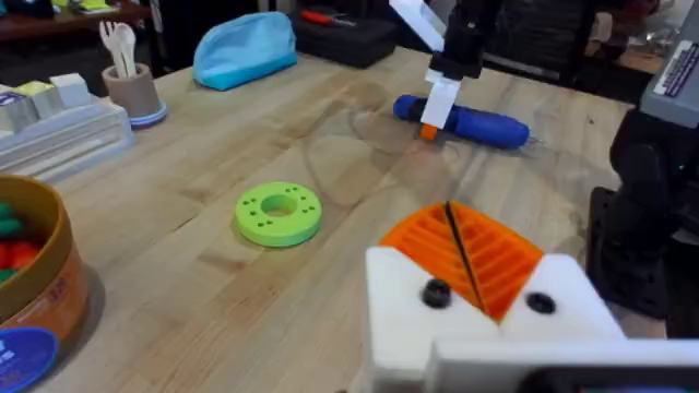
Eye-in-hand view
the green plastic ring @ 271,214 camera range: 426 mm
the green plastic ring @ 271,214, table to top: 20 mm
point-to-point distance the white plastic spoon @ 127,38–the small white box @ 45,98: 146 mm
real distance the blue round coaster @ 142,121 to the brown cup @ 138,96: 34 mm
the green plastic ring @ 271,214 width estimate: 87 mm
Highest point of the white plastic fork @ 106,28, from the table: 114 mm
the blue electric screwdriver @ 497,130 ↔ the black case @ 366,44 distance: 343 mm
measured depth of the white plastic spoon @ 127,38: 537 mm
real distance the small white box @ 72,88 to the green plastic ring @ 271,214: 283 mm
